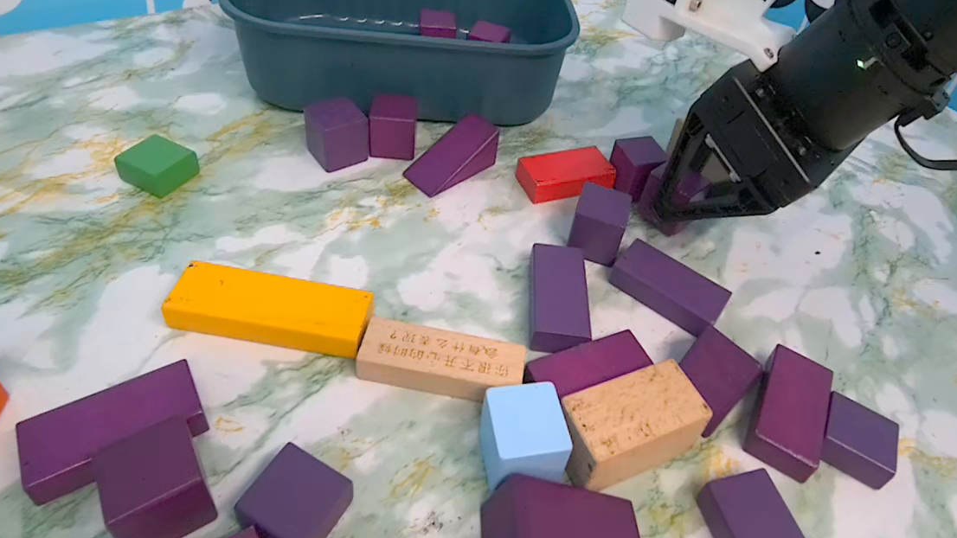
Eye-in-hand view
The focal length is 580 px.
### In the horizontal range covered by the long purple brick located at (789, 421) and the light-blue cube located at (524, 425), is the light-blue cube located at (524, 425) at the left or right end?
left

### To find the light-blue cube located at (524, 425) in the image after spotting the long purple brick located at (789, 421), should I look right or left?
left

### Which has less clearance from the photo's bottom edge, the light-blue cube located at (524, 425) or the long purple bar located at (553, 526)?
the long purple bar

